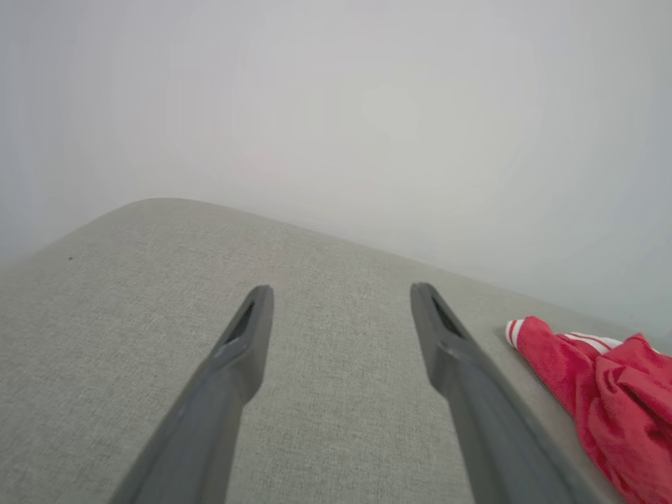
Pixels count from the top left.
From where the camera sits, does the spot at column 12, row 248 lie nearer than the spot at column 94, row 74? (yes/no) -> no
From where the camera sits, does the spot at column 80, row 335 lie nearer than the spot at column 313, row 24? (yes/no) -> yes
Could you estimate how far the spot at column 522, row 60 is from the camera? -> 51.0 centimeters
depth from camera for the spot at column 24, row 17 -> 55.2 centimeters
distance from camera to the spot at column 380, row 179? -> 60.6 centimeters
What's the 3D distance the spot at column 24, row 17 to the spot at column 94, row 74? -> 14.0 centimeters
